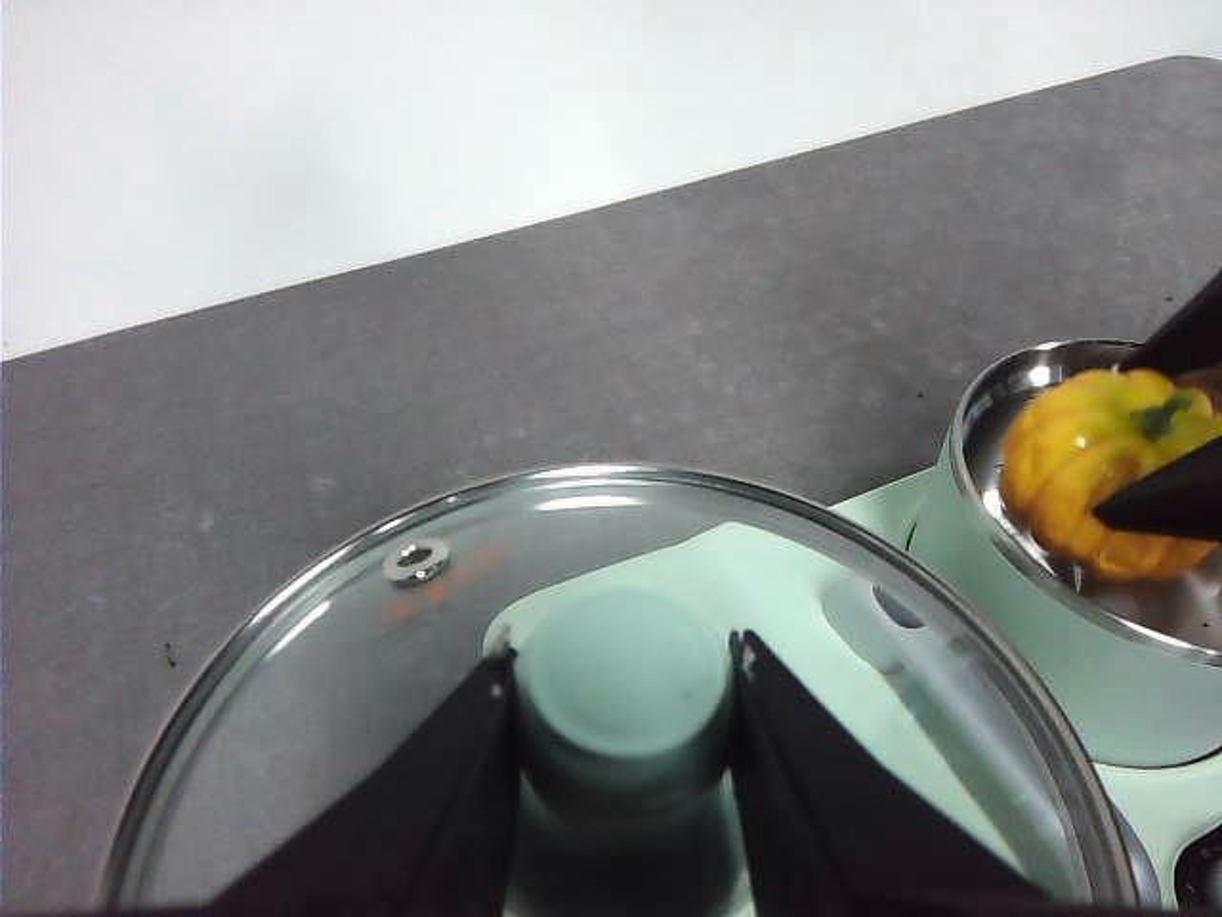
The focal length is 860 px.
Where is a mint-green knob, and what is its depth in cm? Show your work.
Location: (621, 669)
Edge pixels: (622, 589), (622, 814)
Size in pixels = 814 - 589 = 225 px
Real size ≈ 2.9 cm
Depth = focal length × real size / size in pixels = 860 × 2.9 / 225 = 11.1 cm
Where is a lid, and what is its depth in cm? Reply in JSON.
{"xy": [562, 562], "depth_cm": 18.0}
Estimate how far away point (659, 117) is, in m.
0.68
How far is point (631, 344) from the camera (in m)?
0.59
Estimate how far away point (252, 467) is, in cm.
51.8
